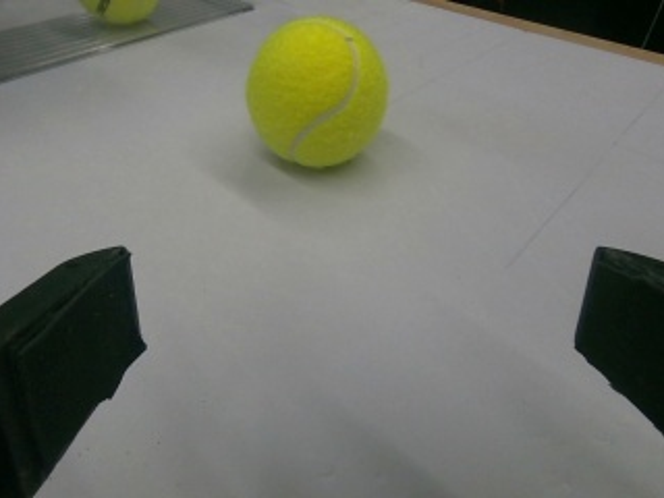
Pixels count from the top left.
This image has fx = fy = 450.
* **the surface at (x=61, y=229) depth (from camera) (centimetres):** 18.6
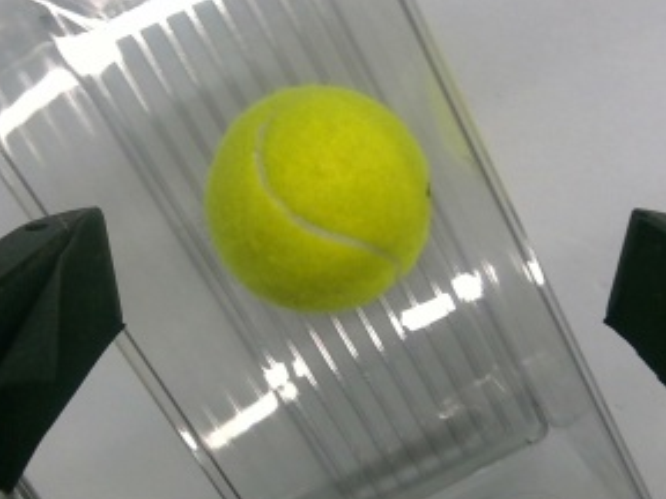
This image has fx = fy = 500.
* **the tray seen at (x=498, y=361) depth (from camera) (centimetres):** 20.4
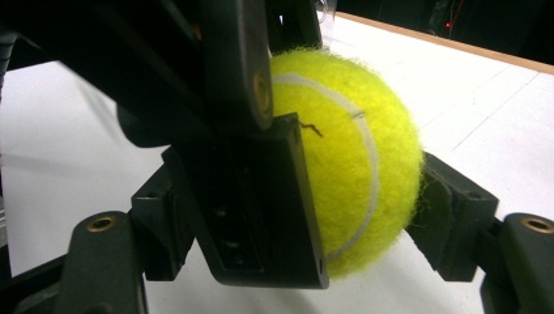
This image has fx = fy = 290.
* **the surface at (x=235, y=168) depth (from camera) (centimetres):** 4.6
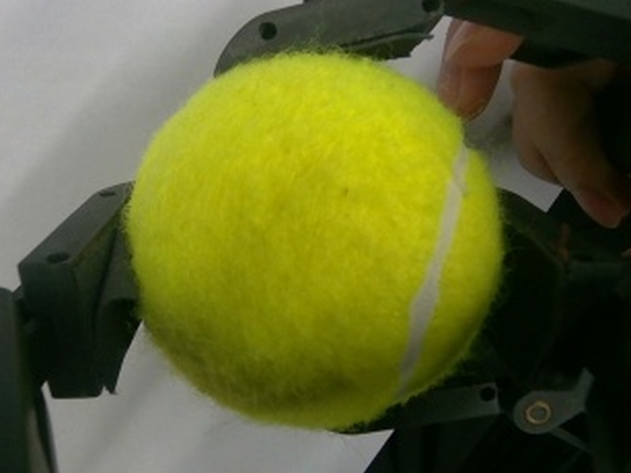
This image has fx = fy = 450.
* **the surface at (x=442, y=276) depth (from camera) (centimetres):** 6.8
